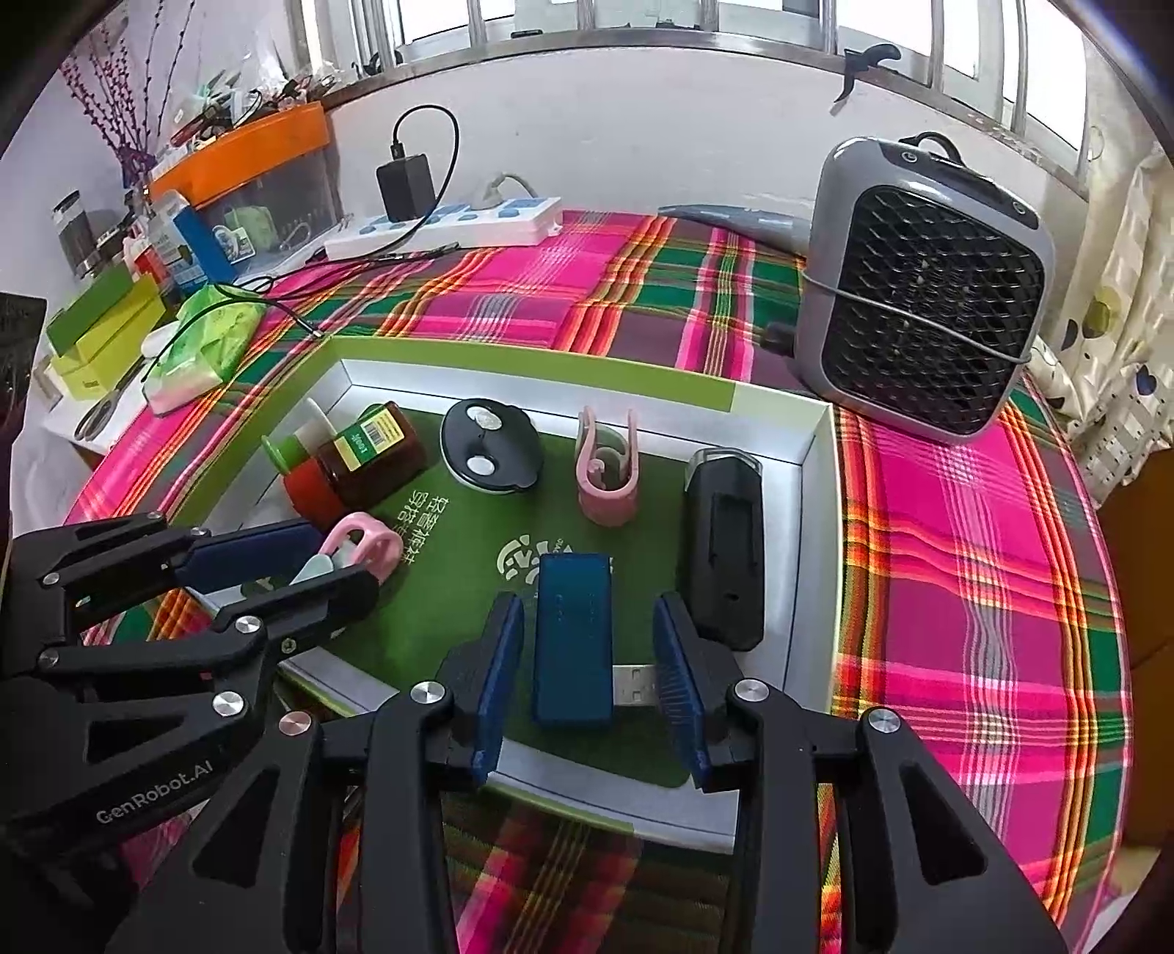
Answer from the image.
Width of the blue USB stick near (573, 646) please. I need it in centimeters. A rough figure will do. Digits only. 2
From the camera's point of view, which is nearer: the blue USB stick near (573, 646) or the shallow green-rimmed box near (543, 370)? blue USB stick
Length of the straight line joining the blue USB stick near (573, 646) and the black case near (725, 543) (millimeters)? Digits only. 53
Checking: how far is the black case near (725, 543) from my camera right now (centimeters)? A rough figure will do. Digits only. 13
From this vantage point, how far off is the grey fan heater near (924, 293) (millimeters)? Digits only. 128
